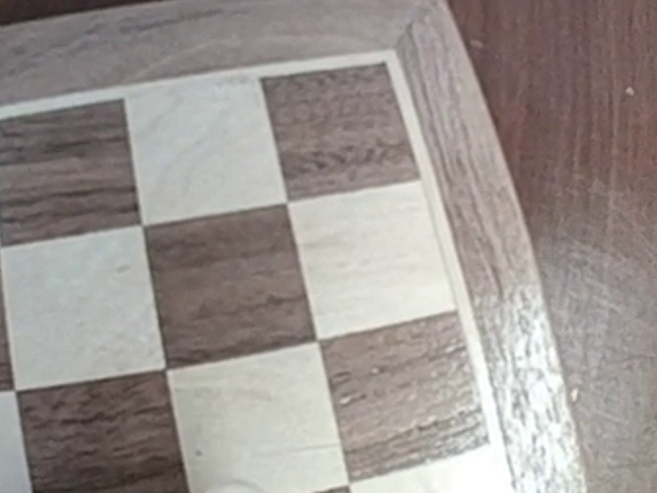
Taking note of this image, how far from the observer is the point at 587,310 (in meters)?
0.173

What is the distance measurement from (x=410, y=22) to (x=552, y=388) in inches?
3.65

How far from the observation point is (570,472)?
135 millimetres

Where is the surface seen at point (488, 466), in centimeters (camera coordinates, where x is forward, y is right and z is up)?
(13.2, 3.4, -4.6)

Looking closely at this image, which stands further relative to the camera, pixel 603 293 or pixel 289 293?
pixel 603 293

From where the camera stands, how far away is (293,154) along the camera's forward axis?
0.460 feet

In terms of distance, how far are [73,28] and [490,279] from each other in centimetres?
11.1

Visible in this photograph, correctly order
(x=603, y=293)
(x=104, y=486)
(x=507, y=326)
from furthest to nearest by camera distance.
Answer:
(x=603, y=293), (x=507, y=326), (x=104, y=486)

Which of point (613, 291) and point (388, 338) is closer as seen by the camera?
point (388, 338)

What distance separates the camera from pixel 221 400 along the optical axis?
0.409 ft

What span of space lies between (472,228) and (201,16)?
0.079m

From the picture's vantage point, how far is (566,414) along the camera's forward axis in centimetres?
13.9

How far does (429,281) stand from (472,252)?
0.012m

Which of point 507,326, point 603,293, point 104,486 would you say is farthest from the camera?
point 603,293

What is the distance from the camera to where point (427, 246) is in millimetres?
141

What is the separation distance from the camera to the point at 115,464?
118 mm

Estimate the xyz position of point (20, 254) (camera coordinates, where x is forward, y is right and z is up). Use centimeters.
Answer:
(12.4, -6.3, -0.2)

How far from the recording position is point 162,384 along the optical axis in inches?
4.85

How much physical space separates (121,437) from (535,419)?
0.283 feet

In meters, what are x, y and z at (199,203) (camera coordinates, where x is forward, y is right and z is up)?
(0.134, -0.027, 0.009)

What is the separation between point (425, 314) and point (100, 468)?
73 millimetres

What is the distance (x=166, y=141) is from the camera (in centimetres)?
13.6

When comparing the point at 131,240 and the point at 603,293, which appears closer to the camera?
the point at 131,240
